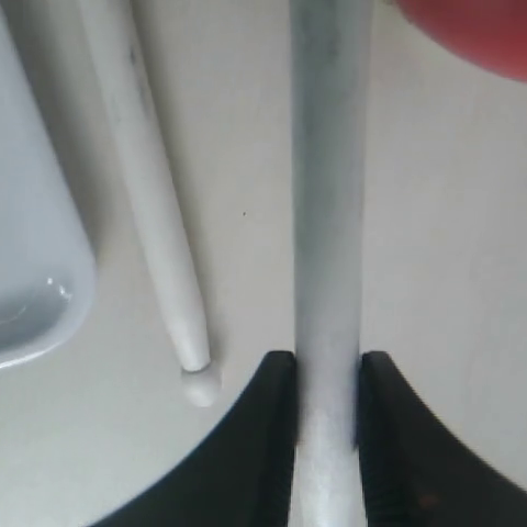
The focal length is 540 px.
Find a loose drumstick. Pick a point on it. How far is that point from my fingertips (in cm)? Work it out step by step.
Where the fingertips would meet: pixel (329, 396), depth ~ 12.0 cm
Loose drumstick: pixel (149, 198), depth ~ 17.7 cm
Ahead = object depth - fingertip depth = 17.7 - 12.0 = 5.7 cm
Right of the fingertips ~ -5.8 cm
Down from the fingertips ~ -4.9 cm
Straight-line distance = sqrt(ahead**2 + right**2 + down**2) = sqrt(5.7**2 + (-5.8)**2 + (-4.9)**2) = 9.5 cm
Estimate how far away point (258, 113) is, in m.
0.179
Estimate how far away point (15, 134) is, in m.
0.160
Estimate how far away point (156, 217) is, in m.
0.179
